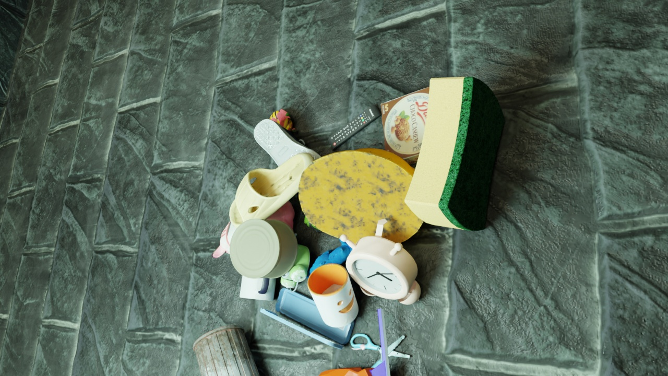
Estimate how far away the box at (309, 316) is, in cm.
102.7
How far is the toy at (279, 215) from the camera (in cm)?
115.7
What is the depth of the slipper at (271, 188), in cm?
107.0
